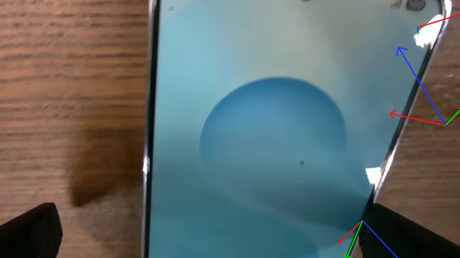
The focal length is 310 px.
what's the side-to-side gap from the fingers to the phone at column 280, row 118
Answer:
right 0.020 m
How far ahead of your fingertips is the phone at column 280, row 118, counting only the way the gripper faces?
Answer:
0.009 m
